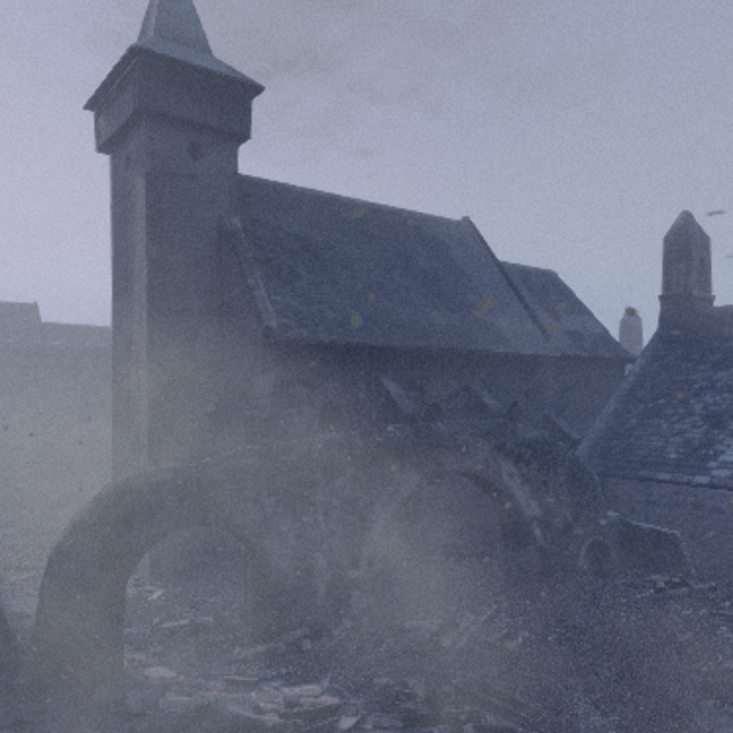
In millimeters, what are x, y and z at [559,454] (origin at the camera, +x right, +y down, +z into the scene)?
(5292, 2511, 18148)

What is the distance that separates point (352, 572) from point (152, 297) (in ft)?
31.9

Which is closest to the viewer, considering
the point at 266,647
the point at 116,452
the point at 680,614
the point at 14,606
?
the point at 266,647

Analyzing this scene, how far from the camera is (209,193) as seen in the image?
19.3 m

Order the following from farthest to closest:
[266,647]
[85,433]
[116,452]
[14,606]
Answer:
[85,433]
[116,452]
[14,606]
[266,647]

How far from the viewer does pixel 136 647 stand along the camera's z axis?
42.7 ft

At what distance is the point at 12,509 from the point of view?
27.6 meters

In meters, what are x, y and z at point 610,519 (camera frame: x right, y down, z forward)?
(7.20, 4.63, 19.50)

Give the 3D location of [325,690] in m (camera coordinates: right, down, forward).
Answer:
(-0.78, 5.92, 11.17)

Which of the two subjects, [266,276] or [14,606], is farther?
[266,276]

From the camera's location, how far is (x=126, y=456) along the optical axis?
18898 mm

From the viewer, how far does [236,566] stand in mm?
18241

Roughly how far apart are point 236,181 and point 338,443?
10211 mm

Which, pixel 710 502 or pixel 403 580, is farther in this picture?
pixel 710 502

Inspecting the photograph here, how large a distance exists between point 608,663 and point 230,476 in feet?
27.2

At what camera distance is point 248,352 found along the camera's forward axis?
17964mm

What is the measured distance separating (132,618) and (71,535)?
4.37 m

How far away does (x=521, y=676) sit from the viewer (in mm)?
11770

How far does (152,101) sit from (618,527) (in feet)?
61.4

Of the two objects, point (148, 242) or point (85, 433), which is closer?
point (148, 242)

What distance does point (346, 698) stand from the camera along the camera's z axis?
11.0 meters

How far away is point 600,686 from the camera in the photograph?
450 inches

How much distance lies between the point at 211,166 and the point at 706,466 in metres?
18.2
